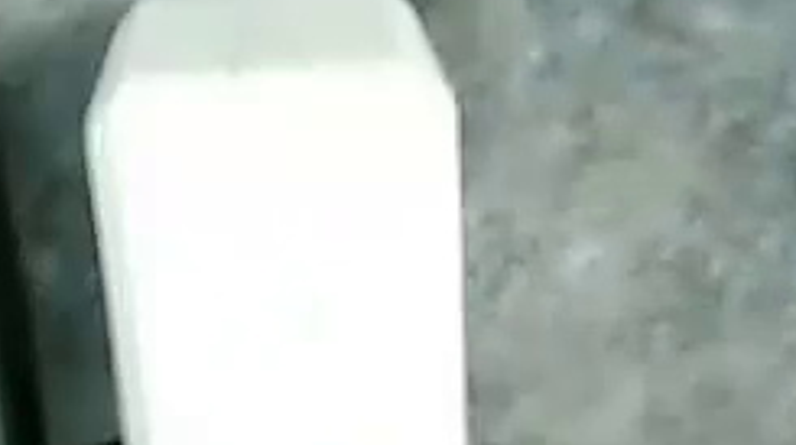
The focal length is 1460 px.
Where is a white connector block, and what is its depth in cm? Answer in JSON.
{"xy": [271, 128], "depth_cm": 8.8}
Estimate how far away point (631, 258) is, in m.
0.111
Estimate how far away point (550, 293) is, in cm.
11.3
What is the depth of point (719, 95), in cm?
10.6
